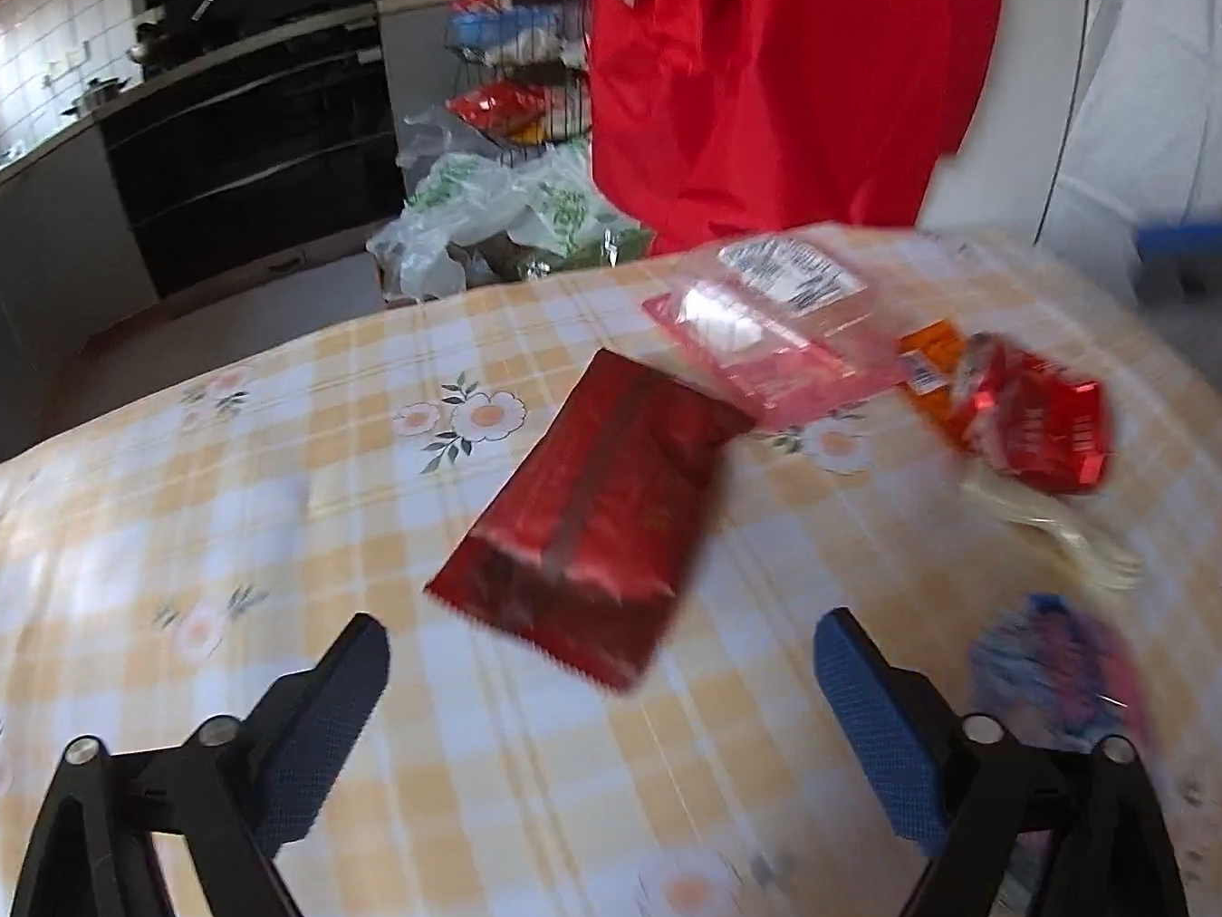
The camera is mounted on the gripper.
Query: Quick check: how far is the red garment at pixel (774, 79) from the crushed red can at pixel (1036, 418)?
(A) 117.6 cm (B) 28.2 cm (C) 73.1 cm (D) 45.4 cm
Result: B
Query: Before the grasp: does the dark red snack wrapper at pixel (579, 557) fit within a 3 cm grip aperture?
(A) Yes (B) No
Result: B
